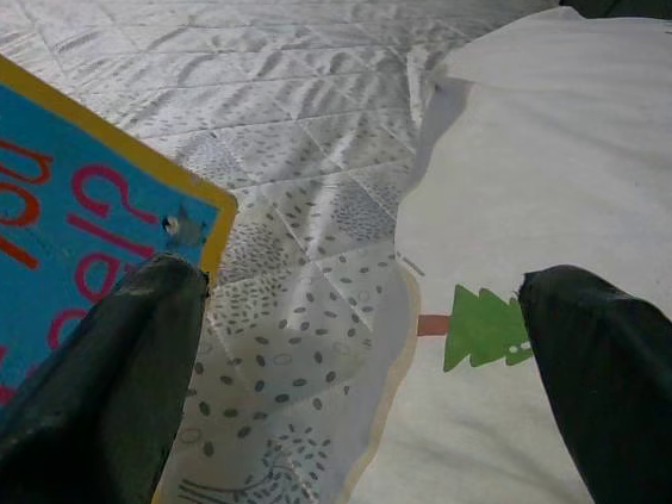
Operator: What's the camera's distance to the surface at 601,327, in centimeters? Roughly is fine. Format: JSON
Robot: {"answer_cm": 8}
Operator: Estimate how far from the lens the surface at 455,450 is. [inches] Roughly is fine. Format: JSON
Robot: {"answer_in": 7}
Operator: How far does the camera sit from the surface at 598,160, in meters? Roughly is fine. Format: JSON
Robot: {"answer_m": 0.24}
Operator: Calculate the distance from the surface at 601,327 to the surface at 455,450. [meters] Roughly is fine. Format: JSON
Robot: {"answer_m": 0.12}
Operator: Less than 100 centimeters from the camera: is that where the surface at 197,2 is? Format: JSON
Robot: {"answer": true}
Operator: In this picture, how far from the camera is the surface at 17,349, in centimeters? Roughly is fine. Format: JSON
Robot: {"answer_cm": 17}
